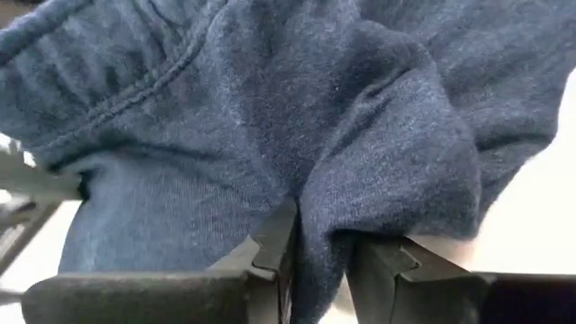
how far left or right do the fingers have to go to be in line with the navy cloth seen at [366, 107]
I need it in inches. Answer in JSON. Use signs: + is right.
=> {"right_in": 0.8}
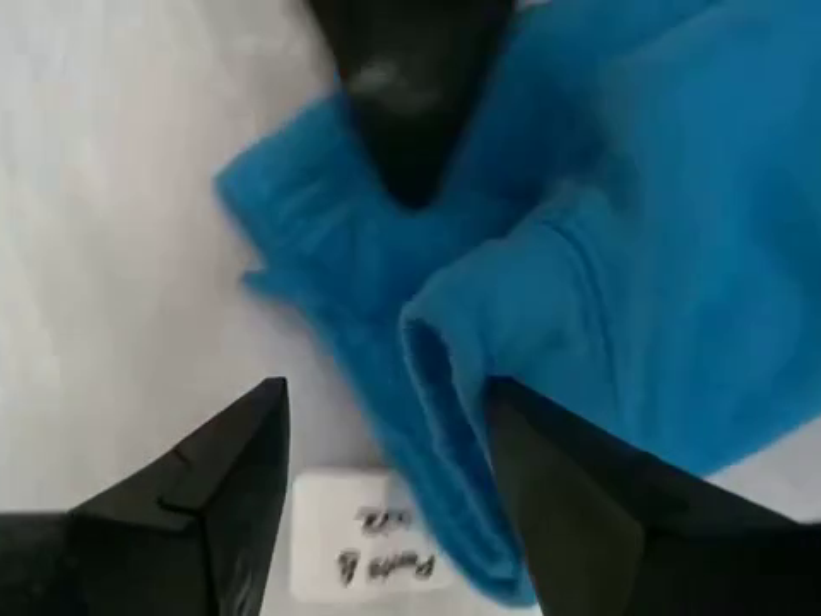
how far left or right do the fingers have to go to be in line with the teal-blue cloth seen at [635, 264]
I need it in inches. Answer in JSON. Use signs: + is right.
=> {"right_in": 2.4}
